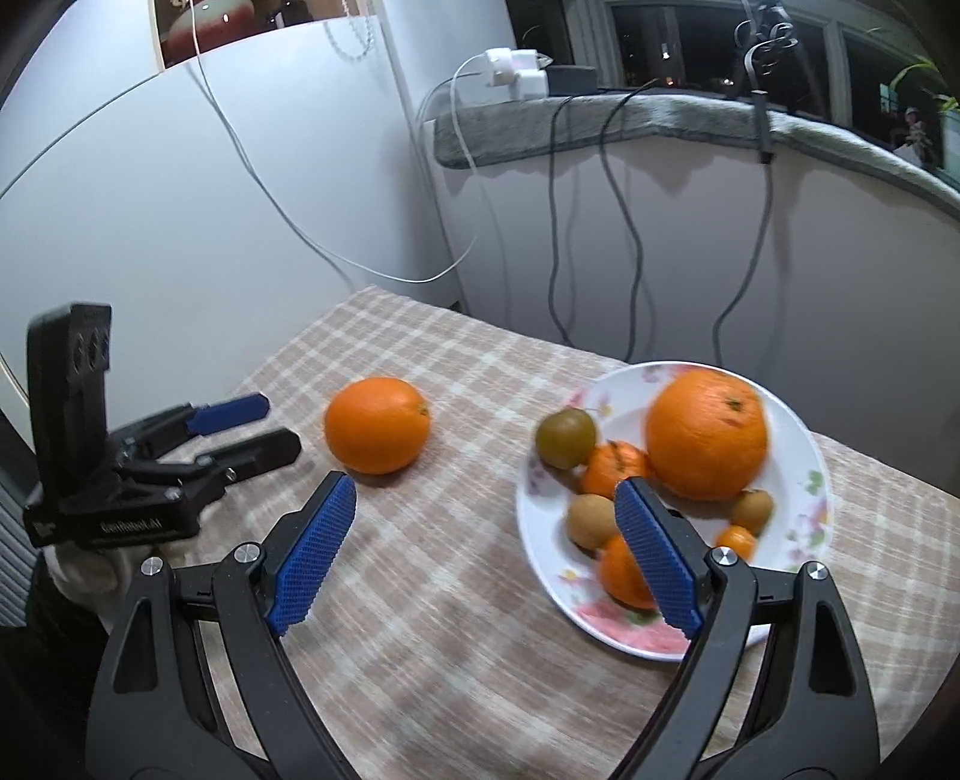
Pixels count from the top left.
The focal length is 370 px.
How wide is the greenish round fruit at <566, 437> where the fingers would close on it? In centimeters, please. Best guess: 3.3 centimeters.
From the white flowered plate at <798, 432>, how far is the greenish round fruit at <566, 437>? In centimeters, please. Straight line: 14.7 centimeters.
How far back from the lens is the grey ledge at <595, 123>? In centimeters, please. 29.8 centimeters, roughly.
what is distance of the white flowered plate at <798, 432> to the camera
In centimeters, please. 15.7 centimeters from the camera.
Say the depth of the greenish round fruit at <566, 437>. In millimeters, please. I'd estimate 176 millimeters.
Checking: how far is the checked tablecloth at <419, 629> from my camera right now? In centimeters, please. 16.2 centimeters.
